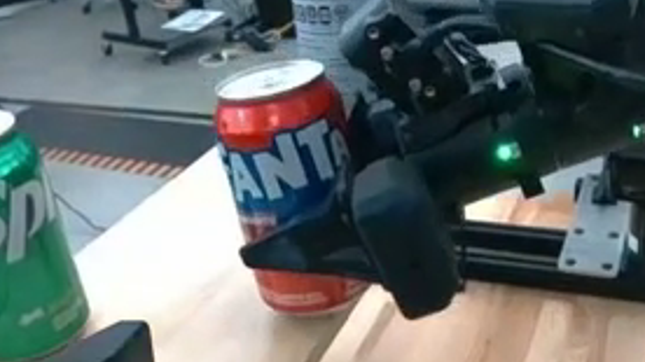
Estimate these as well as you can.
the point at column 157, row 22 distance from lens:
471.3 centimetres.
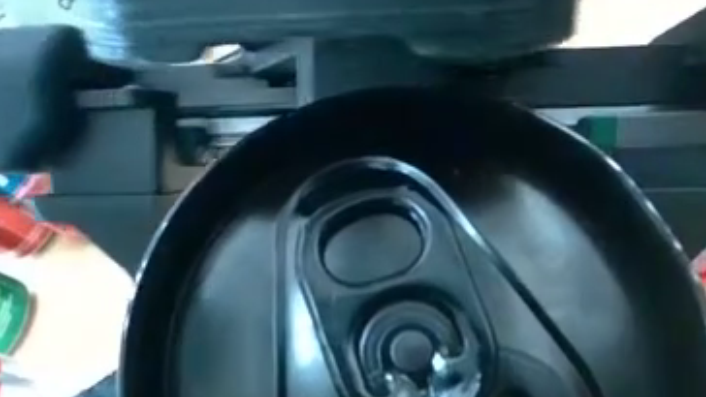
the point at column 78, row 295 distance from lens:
39.1 centimetres.
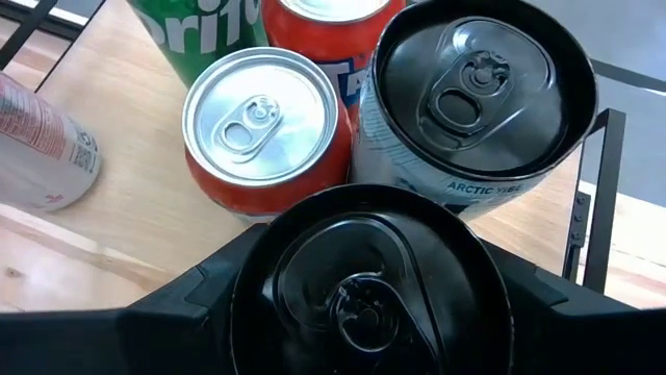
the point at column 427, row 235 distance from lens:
7.1 centimetres.
